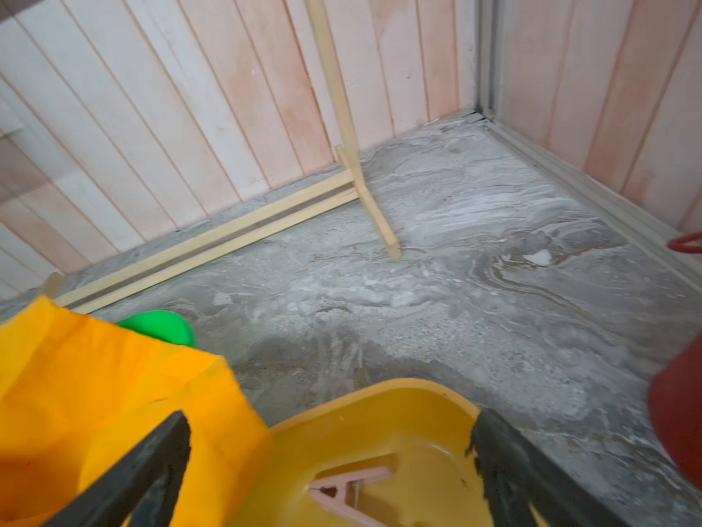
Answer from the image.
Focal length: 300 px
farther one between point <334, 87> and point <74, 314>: point <334, 87>
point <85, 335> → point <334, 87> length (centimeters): 32.0
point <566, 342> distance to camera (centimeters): 23.6
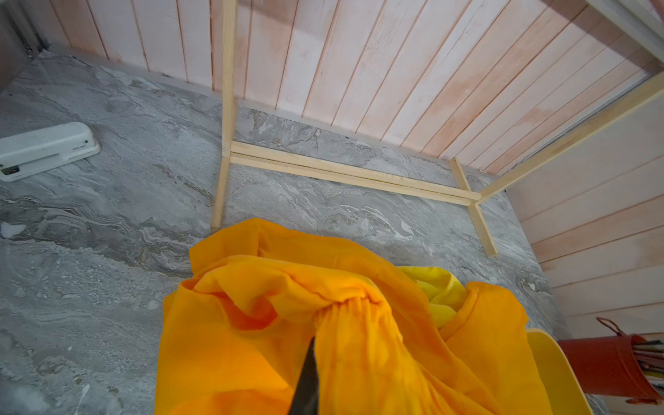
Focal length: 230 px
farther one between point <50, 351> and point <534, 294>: point <534, 294>
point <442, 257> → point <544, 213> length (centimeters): 43.0
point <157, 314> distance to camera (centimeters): 28.0
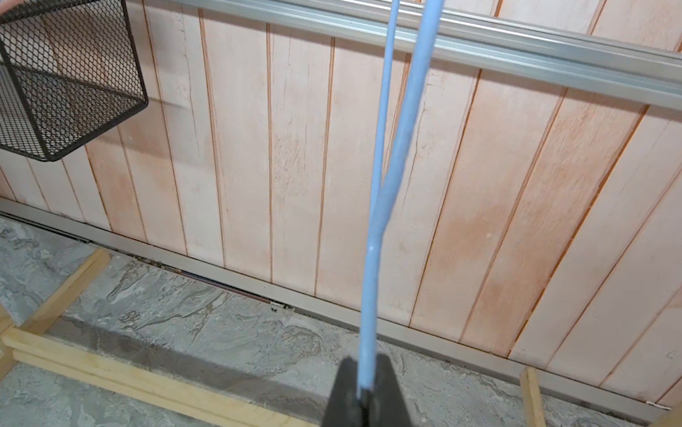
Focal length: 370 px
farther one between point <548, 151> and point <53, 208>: point <53, 208>
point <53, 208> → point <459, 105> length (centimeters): 65.6
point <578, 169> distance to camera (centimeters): 33.9
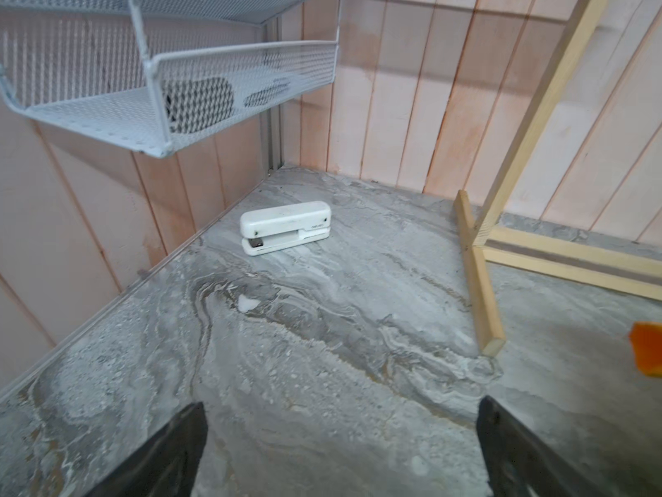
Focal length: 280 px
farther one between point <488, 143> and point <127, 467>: point <488, 143>
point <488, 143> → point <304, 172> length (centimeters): 29.4
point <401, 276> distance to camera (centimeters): 30.5
